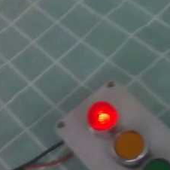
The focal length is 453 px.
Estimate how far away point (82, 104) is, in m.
0.415
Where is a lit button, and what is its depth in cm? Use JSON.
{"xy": [102, 117], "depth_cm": 38.2}
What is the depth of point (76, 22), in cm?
56.7
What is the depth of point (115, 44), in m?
0.530
